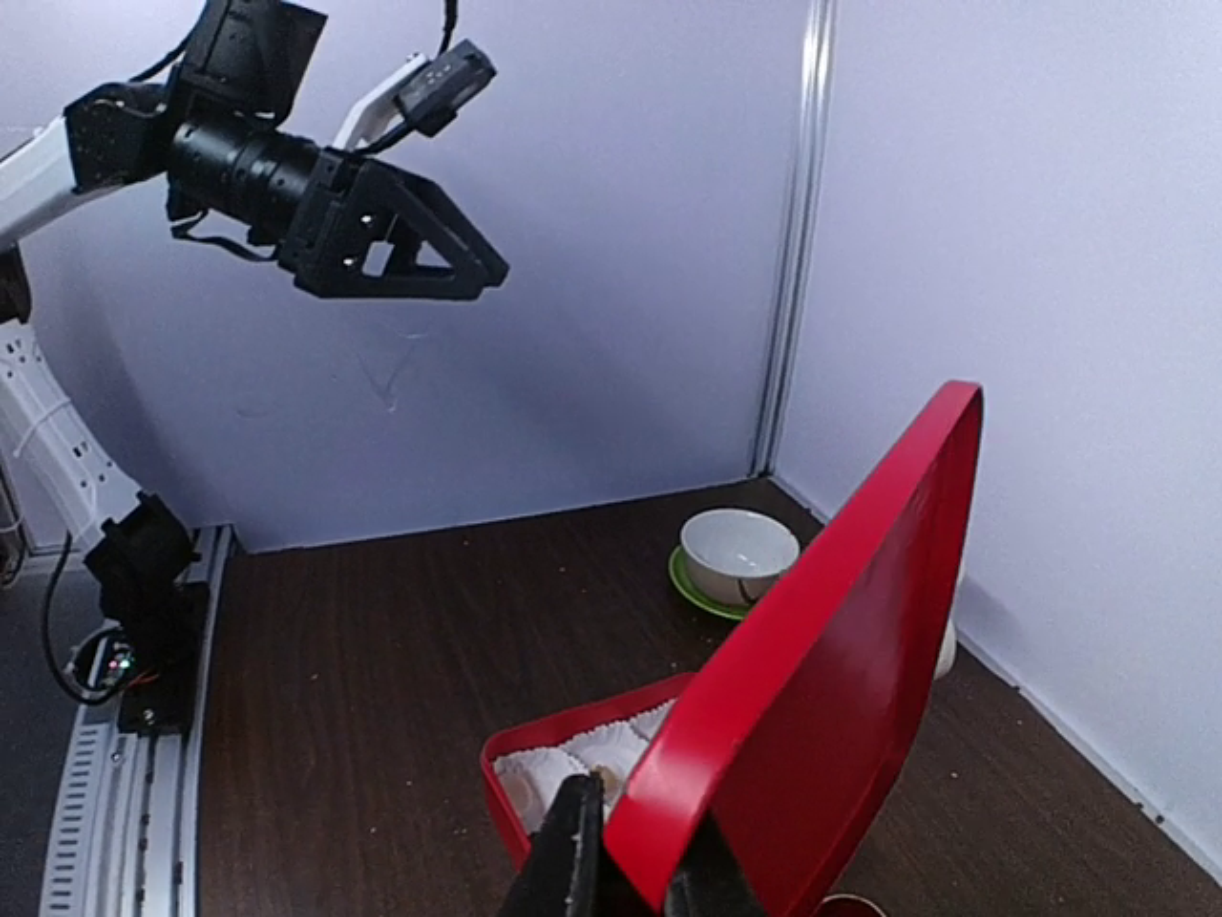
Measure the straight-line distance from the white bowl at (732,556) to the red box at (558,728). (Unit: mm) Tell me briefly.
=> They're about 275 millimetres apart.
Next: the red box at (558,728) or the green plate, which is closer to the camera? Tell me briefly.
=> Pretty sure it's the red box.
